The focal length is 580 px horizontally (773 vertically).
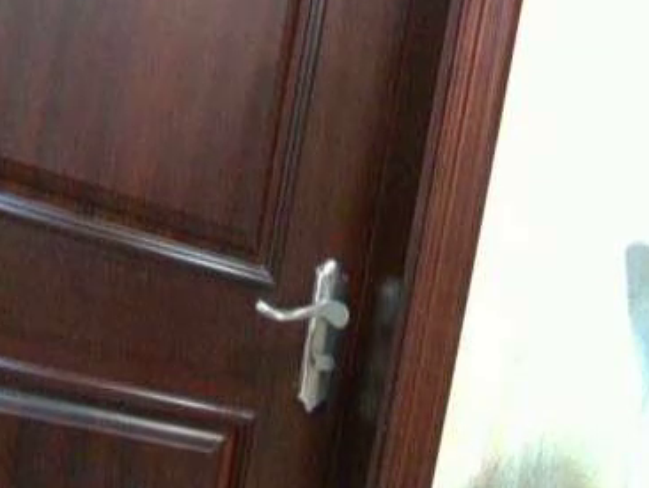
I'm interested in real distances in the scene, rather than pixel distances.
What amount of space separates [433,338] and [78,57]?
1.542 feet

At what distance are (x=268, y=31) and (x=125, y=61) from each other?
17.5 cm

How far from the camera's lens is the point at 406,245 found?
70.7 cm

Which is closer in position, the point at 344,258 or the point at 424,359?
the point at 424,359

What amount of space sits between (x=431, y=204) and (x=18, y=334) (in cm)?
48.9

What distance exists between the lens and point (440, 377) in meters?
0.683

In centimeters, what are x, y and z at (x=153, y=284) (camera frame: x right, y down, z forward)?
(-20.6, 3.6, 67.7)

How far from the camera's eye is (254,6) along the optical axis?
0.710 metres

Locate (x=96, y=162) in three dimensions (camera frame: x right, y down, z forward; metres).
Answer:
(-0.263, -0.071, 0.650)

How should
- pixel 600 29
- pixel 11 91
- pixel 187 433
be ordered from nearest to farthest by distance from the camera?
pixel 11 91, pixel 187 433, pixel 600 29

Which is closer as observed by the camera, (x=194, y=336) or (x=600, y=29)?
(x=194, y=336)

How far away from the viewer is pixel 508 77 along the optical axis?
713 mm

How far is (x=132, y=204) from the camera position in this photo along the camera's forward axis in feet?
2.184

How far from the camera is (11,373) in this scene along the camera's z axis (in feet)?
2.031

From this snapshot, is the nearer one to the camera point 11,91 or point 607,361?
point 11,91

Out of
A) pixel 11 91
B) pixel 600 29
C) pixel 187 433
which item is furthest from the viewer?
pixel 600 29

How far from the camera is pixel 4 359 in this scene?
24.27 inches

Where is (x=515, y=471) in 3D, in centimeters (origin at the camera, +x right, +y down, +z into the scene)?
(24.1, 21.8, 75.1)

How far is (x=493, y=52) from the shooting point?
70.6 centimetres

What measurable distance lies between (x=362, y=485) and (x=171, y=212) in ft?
1.110

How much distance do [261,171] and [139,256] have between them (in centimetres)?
16.9

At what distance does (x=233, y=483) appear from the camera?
718mm

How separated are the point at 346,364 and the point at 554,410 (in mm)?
268
